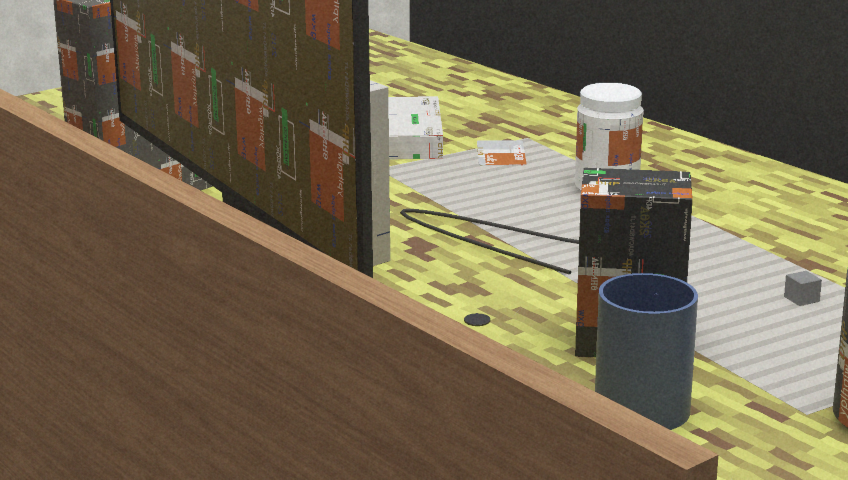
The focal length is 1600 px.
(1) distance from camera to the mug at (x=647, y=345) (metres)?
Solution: 1.21 m
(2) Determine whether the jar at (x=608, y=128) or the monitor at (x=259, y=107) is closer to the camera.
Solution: the monitor
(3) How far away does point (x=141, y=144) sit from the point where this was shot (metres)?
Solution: 1.66 m
